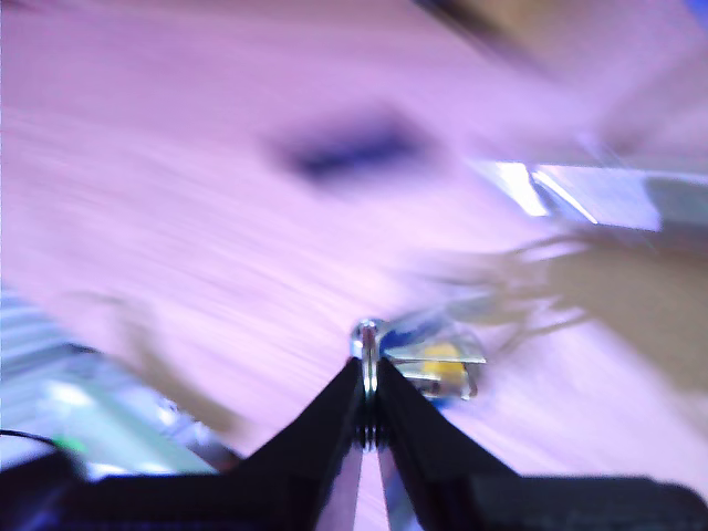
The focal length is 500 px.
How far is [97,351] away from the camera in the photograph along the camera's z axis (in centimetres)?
40.8

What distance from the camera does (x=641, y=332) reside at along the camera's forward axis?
162mm

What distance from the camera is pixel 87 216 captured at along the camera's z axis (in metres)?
0.380

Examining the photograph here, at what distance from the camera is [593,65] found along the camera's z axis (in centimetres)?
15.5

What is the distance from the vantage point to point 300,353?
0.262 metres

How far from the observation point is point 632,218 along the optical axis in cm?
15.7

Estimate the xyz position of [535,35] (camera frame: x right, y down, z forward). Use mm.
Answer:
(56, -74, 163)

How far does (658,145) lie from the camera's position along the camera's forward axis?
149 millimetres

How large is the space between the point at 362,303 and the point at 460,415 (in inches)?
2.52

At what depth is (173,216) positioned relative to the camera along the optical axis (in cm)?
31.1

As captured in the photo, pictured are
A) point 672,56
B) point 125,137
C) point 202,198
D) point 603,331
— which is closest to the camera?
point 672,56

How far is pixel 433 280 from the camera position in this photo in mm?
205

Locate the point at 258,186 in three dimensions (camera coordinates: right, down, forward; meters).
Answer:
(-0.053, -0.041, 0.258)

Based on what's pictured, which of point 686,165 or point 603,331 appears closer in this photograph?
point 686,165

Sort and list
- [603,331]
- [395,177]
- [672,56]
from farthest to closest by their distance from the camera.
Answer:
[395,177], [603,331], [672,56]

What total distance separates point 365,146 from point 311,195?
0.128 feet

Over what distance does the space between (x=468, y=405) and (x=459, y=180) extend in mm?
91

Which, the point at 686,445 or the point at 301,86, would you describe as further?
the point at 301,86

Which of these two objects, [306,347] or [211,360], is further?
[211,360]

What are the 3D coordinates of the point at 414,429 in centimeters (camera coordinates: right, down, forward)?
(1.0, 3.0, 9.2)

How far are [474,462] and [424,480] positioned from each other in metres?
0.011

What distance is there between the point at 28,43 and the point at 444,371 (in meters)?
0.407

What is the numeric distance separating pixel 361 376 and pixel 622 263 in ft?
0.320
